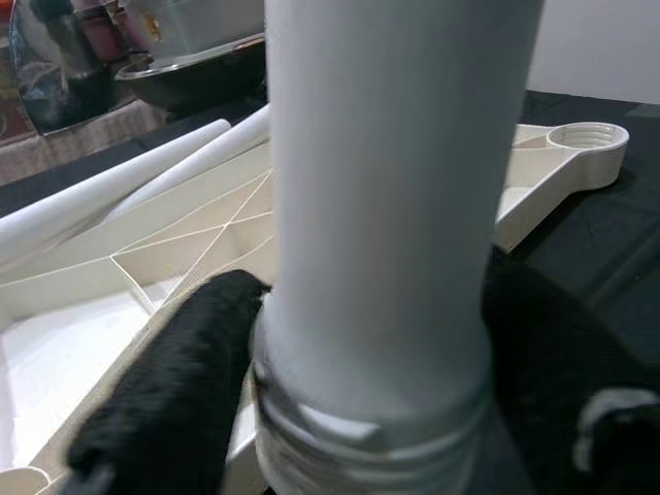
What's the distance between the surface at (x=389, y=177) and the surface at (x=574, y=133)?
They're about 13.3 inches apart.
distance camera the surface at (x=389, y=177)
2.4 inches, roughly.
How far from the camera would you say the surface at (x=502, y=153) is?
Looks like 2.7 inches.
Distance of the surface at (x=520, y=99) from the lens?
Roughly 2.8 inches from the viewpoint.
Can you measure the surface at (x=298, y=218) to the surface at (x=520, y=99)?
It's about 1.7 inches.
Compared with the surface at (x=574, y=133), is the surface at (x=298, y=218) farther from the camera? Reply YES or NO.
NO.
